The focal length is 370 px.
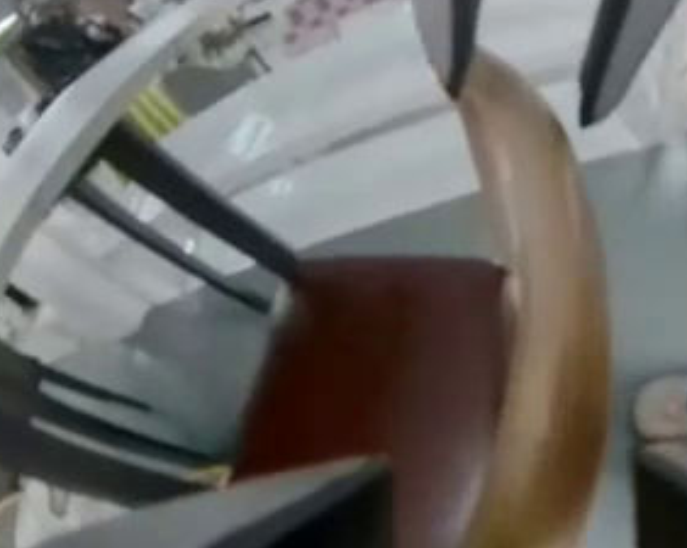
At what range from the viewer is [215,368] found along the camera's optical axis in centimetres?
121.4

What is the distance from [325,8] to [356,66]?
72.1 centimetres

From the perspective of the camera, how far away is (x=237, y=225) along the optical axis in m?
0.53

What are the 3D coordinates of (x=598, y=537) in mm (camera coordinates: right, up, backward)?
(413, -504, -469)

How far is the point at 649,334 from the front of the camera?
22.18 inches

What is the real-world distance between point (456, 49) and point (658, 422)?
2.396 feet

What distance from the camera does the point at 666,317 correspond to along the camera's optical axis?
0.55 metres

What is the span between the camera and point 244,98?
1291 mm

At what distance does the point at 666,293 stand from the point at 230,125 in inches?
52.97

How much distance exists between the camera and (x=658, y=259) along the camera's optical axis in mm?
613

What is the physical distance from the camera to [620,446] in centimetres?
51.8

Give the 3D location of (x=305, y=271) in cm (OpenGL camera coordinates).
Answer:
(-5.6, 0.4, -58.1)

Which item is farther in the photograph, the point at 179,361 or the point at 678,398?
the point at 179,361

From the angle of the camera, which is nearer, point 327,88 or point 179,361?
point 327,88

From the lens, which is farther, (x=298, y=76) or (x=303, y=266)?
(x=298, y=76)

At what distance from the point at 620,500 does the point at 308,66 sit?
146.3 centimetres

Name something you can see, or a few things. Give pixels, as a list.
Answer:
- backrest [534, 388]

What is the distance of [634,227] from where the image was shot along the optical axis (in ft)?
2.23
